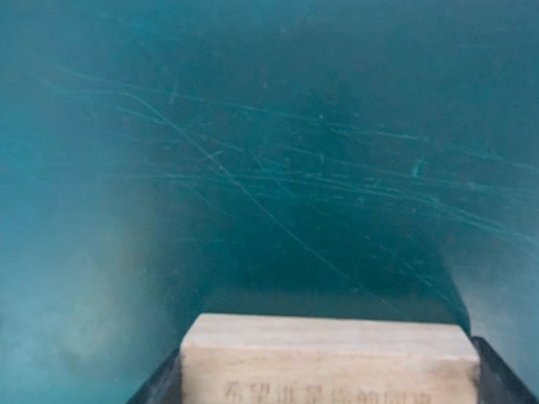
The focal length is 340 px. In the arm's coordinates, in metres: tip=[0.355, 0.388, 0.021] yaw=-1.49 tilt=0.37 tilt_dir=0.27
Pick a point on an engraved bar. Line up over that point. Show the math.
Engraved bar: at (329, 380)
Spot straight below the gripper: (305, 365)
Offset right in the image ~ 0.007 m
Offset up in the image ~ 0.003 m
Image right, in the arm's axes = (cos(yaw), sin(yaw)) = (cos(-1.49), sin(-1.49)) = (0.081, -0.997)
Image up, in the arm's axes = (-sin(yaw), cos(yaw)) = (0.997, 0.081)
Move = offset right * image right + offset up * image up = 0.007 * (0.081, -0.997) + 0.003 * (0.997, 0.081) = (0.004, -0.007) m
Goal = tip + move = (0.355, 0.388) + (0.004, -0.007) = (0.359, 0.381) m
Length of the move = sqrt(0.004**2 + (-0.007)**2) = 0.008 m
Lined up already (within 0.02 m)? 0.008 < 0.02, so yes
